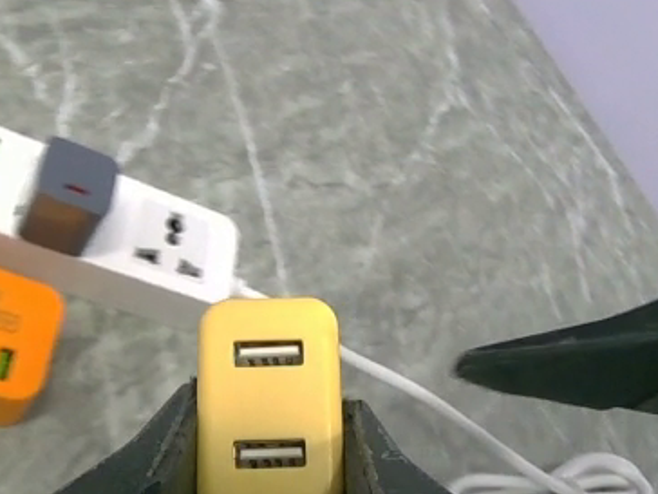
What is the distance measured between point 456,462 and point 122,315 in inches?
7.85

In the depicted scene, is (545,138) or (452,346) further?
(545,138)

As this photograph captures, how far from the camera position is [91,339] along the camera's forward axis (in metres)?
0.301

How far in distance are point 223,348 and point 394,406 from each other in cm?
27.1

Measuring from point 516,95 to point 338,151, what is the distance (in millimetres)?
239

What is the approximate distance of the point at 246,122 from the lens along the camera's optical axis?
42.0 centimetres

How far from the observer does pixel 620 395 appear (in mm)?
210

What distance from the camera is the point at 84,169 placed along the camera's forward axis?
0.264 meters

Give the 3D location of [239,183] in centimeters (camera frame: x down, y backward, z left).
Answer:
(-3.4, -39.4, 4.9)

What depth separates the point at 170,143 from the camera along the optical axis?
0.380 meters

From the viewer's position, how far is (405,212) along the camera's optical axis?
0.464 m

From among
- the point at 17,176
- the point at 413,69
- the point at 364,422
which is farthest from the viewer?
the point at 413,69

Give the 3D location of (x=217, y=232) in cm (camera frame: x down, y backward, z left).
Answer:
(-0.6, -32.8, 5.1)

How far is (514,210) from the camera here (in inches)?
21.20

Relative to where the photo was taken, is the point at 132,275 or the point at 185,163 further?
the point at 185,163

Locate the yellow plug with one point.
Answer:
[268, 429]

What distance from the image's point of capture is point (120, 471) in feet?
0.314

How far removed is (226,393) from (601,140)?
2.080 ft
